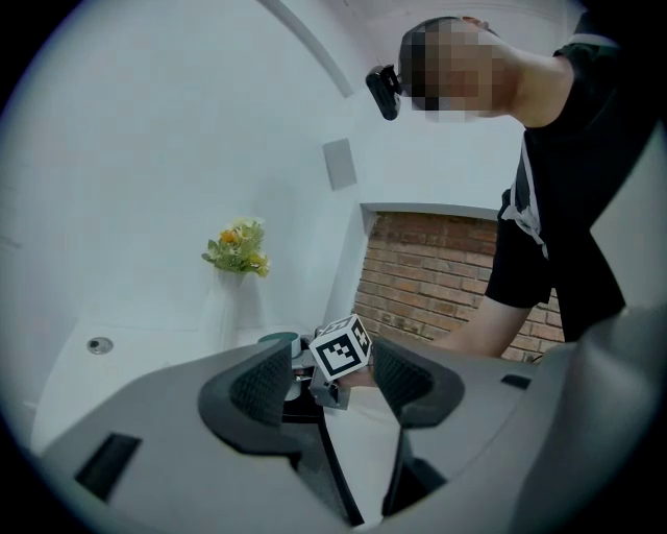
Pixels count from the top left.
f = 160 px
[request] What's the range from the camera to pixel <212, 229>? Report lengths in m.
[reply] Around 0.384 metres.
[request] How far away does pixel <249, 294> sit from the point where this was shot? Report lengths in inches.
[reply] Around 20.4 inches.
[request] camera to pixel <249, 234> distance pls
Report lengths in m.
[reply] Around 0.299 metres.
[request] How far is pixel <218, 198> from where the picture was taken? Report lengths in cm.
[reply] Around 37.8 centimetres.
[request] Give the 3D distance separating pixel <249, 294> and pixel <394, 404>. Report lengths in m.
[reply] Around 0.559 metres.
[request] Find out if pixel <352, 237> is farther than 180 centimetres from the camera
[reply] No.
